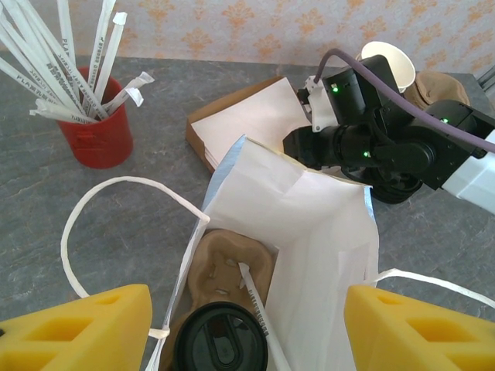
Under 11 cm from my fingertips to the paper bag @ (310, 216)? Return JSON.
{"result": false}
